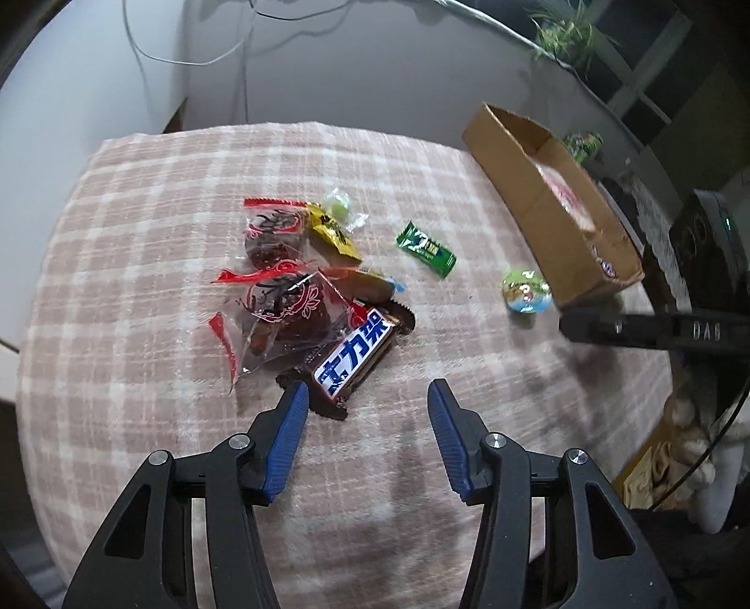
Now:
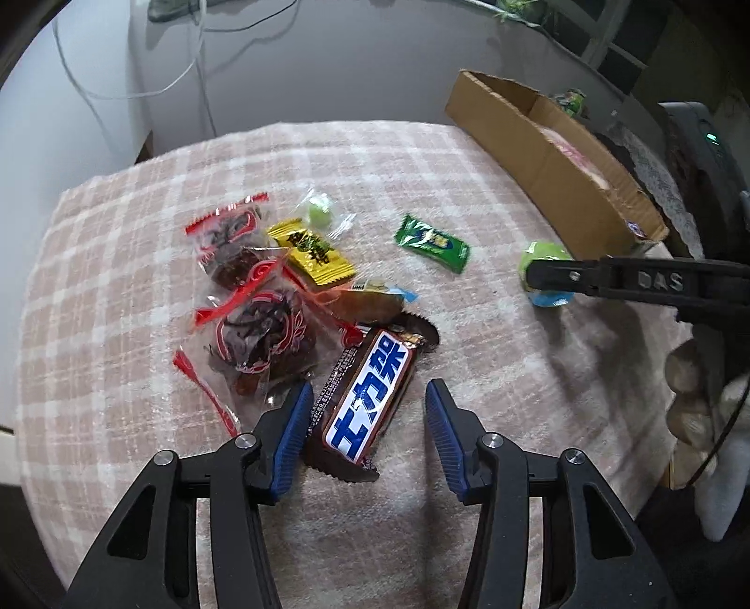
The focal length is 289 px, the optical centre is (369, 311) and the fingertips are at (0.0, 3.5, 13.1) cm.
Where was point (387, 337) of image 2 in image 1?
[376, 313]
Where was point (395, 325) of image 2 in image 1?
[383, 308]
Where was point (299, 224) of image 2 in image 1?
[323, 212]
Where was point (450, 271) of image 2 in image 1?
[436, 274]
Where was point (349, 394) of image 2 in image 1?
[339, 346]
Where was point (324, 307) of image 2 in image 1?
[335, 287]
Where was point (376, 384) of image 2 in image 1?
[361, 343]
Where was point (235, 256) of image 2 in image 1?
[272, 246]
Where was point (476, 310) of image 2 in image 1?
[452, 309]
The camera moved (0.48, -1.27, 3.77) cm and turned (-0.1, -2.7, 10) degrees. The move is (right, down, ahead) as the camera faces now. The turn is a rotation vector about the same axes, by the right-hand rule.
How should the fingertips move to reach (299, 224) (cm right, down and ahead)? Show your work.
Match in image 1: (323, 212)
Lens distortion: small
Without the rotation = (323, 212) rotated by (0.1, 2.7, -10) degrees = (320, 220)
Shift in x = 320 - 299 = 21 px
Pixels from centre = 320 - 369 = -49 px
Depth = (focal length * move right - pixels from centre * move ahead) / shift = (289 * 0.48 - (-49) * 3.77) / 21 = (138.72 - (-184.73)) / 21 = 323.45 / 21 = 15.4 cm
Right of the camera ~ -4.0 cm
Down from the camera ~ -4.9 cm
From the fingertips = (right, down, depth) - fingertips = (-4.0, -4.9, 15.4) - (0.0, 3.5, 13.1) = (-4.0, -8.4, 2.3) cm
Between the fingers? no
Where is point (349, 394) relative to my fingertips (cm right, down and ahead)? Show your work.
Match in image 1: (339, 346)
Lens distortion: small
Without the rotation = (339, 346) rotated by (0.1, 2.7, -10) degrees = (359, 349)
Shift in y = 349 - 394 = -45 px
Pixels from centre = 349 - 311 = 38 px
Depth = (focal length * move down - pixels from centre * move ahead) / shift = (289 * (-1.27) - 38 * 3.77) / (-45) = (-367.03 - 143.26) / (-45) = -510.29 / (-45) = 11.3 cm
Right of the camera = (x - centre x) * depth / focal length = (349 - 369) * 11.3 / 289 = -0.8 cm
Down from the camera = (y - centre y) * depth / focal length = (394 - 311) * 11.3 / 289 = 3.2 cm
From the fingertips = (right, down, depth) - fingertips = (-0.8, 3.2, 11.3) - (0.0, 3.5, 13.1) = (-0.8, -0.3, -1.8) cm
Between the fingers? yes
